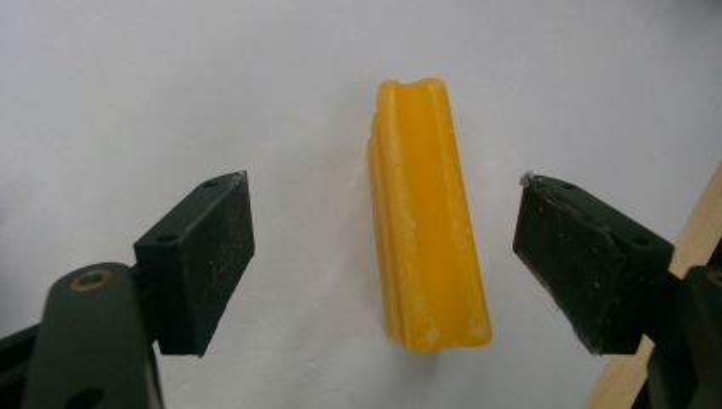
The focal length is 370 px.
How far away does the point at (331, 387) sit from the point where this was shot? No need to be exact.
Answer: around 18 cm
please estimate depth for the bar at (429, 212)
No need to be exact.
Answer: around 14 cm
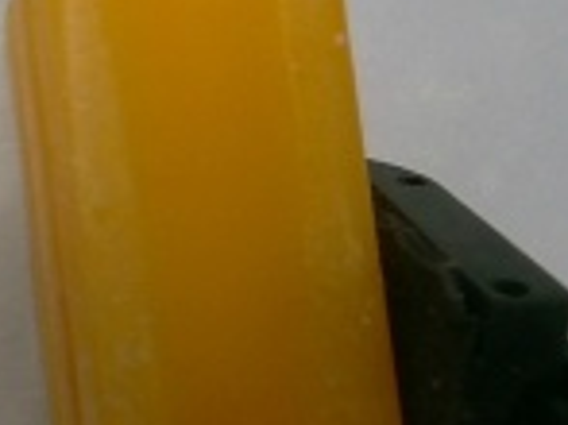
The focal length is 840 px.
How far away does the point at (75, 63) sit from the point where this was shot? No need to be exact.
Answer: around 8 cm
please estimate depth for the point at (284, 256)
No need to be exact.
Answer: around 8 cm
